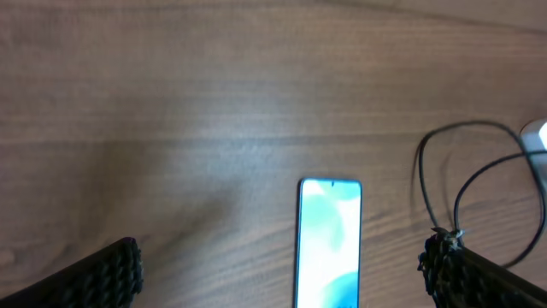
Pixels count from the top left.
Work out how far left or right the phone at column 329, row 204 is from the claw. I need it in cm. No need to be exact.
6 right
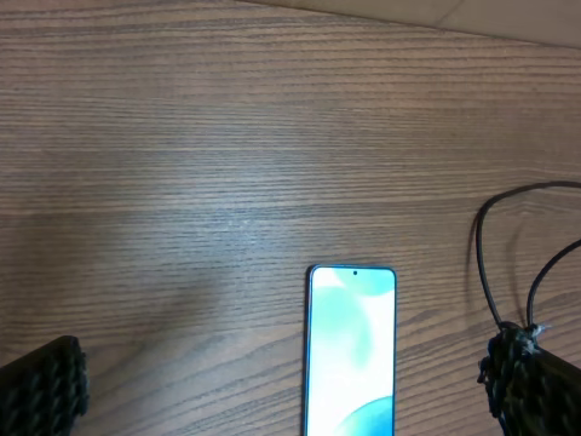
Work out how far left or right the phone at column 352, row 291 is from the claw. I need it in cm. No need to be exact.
6 right
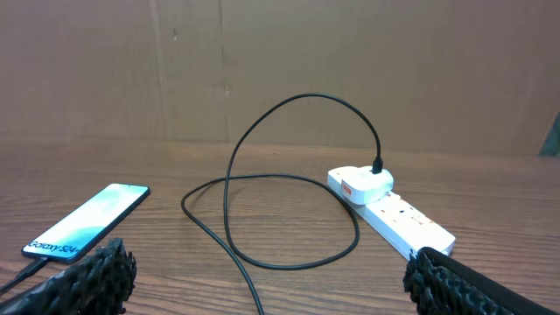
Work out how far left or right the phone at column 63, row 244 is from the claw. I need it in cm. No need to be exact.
26 left
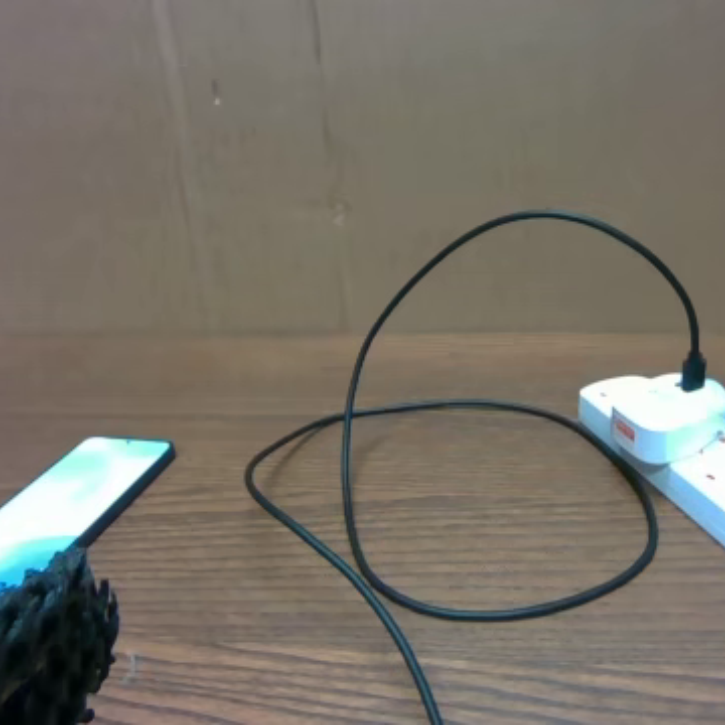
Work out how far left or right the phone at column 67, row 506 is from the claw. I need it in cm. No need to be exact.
24 left
